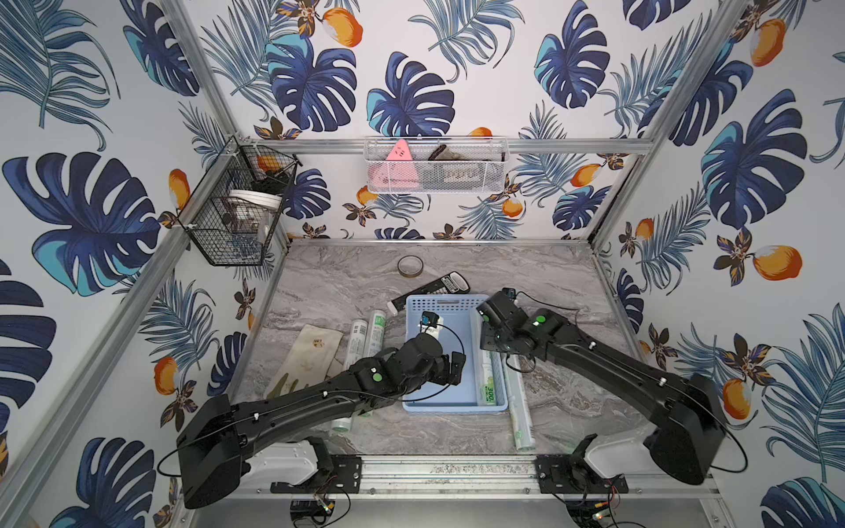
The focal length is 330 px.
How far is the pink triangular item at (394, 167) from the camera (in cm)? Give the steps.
Real size ≈ 12.2 cm
Opposite edges: (394, 144), (394, 190)
Apparent size = 190 − 144 = 46 px
Distance from the camera = focal length × real size / apparent size = 330 × 12.2 / 46 = 87.5 cm
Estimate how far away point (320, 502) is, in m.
0.719
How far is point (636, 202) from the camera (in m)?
1.073
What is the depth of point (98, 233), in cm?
55.2
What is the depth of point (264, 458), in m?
0.521
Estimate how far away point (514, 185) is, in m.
1.100
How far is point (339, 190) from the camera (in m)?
1.117
